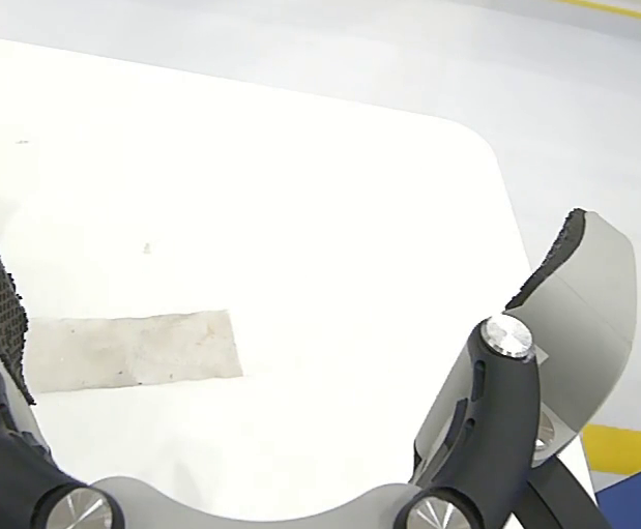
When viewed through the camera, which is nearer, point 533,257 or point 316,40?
point 533,257

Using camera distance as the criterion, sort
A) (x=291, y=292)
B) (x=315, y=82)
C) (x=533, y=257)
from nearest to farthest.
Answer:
(x=291, y=292), (x=533, y=257), (x=315, y=82)

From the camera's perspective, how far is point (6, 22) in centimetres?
159.7

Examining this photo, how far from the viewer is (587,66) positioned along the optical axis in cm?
211.9

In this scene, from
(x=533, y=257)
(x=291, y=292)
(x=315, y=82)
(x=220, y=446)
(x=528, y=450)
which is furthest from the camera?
(x=315, y=82)

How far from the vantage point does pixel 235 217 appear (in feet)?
1.271

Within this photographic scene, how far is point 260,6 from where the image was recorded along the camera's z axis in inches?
76.84

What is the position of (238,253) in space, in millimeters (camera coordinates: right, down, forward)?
(-68, -6, 369)

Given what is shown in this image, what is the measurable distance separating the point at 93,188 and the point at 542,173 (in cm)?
152.2

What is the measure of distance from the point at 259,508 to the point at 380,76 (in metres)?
1.729

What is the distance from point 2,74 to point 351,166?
0.344 meters

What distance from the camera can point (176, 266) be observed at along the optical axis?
0.352 m

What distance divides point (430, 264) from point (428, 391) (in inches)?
4.06

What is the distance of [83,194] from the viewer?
1.215 ft

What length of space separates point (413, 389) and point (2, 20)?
200.4 cm

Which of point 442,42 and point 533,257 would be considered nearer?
point 533,257

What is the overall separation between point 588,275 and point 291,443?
241mm

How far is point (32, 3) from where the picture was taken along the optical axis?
168.5 centimetres

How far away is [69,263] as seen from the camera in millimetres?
335

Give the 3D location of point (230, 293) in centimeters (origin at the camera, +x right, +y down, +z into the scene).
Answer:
(-7.0, 2.2, 34.8)

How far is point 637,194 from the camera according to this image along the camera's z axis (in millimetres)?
1643

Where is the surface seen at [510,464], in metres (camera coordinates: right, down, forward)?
(0.025, 0.028, 0.075)

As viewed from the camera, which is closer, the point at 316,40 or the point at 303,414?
the point at 303,414
